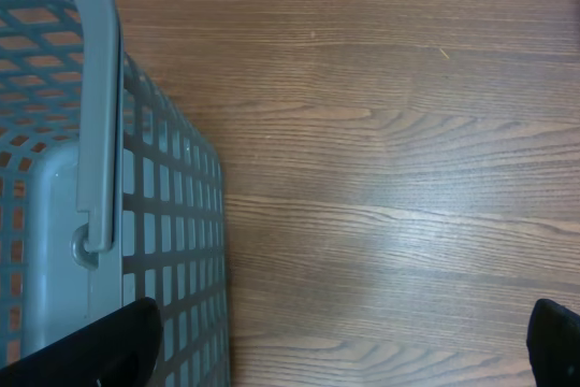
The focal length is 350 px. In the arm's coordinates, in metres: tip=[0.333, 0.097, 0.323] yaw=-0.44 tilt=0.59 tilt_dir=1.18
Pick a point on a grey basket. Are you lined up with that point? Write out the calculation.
Grey basket: pixel (110, 205)
Where the gripper would land: (348, 260)
Error right in the picture ≈ -0.110 m
Error up in the picture ≈ 0.037 m
Picture right, in the arm's axes = (cos(yaw), sin(yaw)) = (cos(-0.44), sin(-0.44)) = (0.905, -0.426)
Picture up, in the arm's axes = (-sin(yaw), cos(yaw)) = (0.426, 0.905)
Move = error right · picture right + error up · picture up = -0.110 · (0.905, -0.426) + 0.037 · (0.426, 0.905) = (-0.084, 0.080) m
Target = tip + move = (0.333, 0.097) + (-0.084, 0.080) = (0.249, 0.177) m
Distance to move = √((-0.084)² + 0.080²) = 0.116 m
Lined up (within 0.02 m)? 0.116 ≥ 0.02, so no
